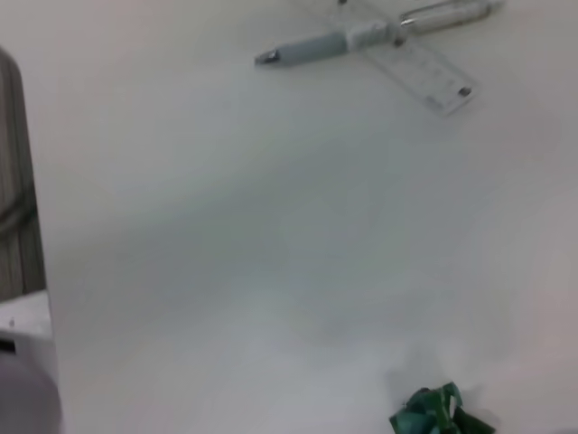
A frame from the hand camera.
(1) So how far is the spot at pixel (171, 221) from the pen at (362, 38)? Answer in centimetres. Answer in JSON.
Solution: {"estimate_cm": 15.4}
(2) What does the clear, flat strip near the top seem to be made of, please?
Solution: Transparent plastic
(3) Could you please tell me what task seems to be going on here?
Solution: Possibly picking up or tidying tabletop items
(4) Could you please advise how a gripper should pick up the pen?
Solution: Grip it gently around the middle
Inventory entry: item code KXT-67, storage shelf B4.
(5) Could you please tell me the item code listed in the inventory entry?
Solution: KXT-67
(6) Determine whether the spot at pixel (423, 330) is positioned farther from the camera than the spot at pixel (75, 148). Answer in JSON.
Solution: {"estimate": false}
